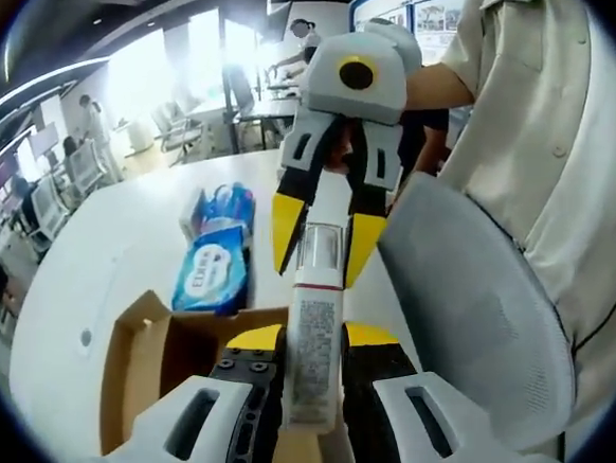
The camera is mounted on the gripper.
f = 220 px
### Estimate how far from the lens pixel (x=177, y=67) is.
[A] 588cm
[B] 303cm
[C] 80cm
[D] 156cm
[B] 303cm

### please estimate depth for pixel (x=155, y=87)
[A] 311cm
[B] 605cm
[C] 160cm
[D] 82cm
[A] 311cm

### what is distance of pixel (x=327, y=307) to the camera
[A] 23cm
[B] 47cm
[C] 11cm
[C] 11cm

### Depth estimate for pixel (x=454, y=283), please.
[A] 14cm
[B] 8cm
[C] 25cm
[C] 25cm

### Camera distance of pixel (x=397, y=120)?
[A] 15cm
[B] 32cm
[A] 15cm

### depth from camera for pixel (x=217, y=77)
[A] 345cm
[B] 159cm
[A] 345cm

